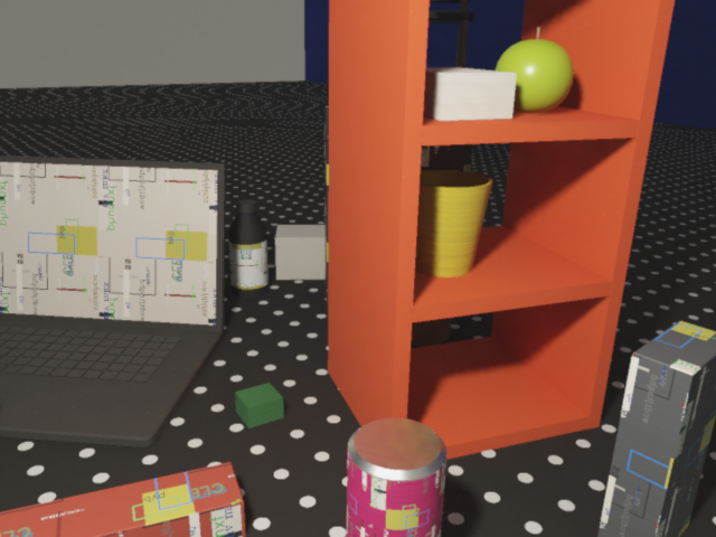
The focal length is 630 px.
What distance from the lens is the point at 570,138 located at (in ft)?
1.72

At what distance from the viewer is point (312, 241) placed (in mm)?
1010

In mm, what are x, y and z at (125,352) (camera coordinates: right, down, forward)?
(-279, 102, 757)

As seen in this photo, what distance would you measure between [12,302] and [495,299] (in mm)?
645

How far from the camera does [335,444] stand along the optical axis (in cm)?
61.6

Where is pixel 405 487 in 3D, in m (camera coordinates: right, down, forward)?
(0.030, 0.136, 0.391)

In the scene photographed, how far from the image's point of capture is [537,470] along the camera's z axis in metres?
0.58

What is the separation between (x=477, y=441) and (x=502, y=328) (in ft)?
0.70

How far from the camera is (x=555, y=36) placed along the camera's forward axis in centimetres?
63.5

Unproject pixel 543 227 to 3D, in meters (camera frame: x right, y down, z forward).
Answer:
(0.202, -0.044, 0.686)

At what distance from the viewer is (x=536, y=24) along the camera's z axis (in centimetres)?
66.2

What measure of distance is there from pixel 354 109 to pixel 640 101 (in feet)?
0.81

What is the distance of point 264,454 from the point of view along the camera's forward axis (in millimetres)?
599

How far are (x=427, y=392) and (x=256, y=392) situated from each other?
183mm

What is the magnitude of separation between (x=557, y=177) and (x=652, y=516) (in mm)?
339

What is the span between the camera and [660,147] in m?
2.44

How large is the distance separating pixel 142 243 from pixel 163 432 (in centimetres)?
28.1

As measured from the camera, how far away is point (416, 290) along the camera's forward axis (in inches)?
22.10
